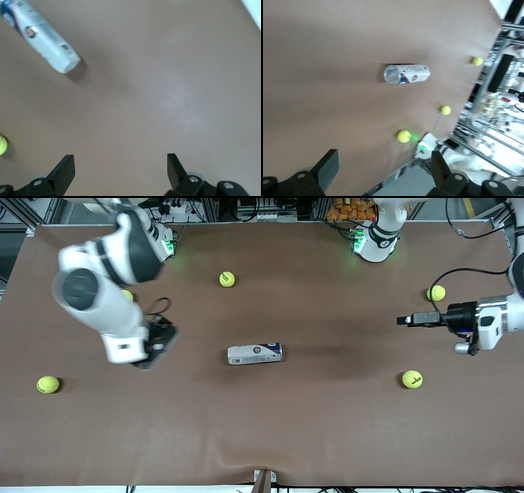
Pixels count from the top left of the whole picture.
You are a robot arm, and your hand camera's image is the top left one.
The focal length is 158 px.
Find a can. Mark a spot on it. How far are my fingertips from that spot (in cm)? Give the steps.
Where the fingertips would meet: at (121, 156), depth ≈ 16.4 cm
Can: at (44, 38), depth ≈ 36.9 cm
Forward = object depth - fingertip depth = 36.9 - 16.4 = 20.5 cm
Right of the fingertips ≈ -19.3 cm
Down from the fingertips ≈ -20.0 cm
Straight-line distance = √(forward² + right² + down²) = √(20.5² + (-19.3)² + (-20.0)²) = 34.5 cm
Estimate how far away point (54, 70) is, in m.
0.478
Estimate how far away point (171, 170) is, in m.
0.132
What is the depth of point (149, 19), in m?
0.440
